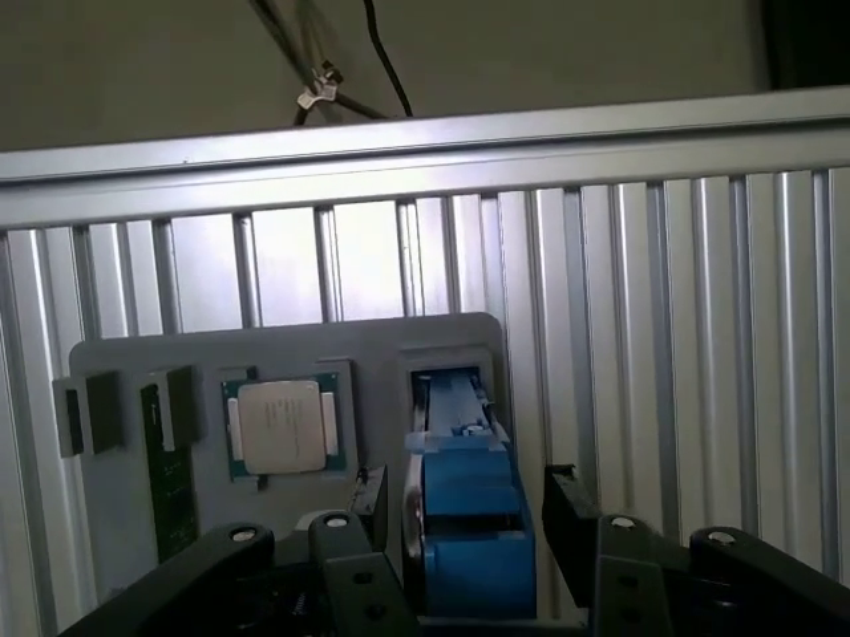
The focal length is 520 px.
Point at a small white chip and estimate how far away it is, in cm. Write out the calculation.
Position in the image: (282, 427)
Edges: (276, 381), (286, 472)
Size in pixels = √((286 - 276)² + (472 - 381)²) = 92 px
True size ≈ 4.2 cm
Depth = focal length · true size / size in pixels = 520 · 4.2 / 92 = 23.7 cm
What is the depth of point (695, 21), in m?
1.01
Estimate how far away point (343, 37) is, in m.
1.00
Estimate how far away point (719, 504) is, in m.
0.26
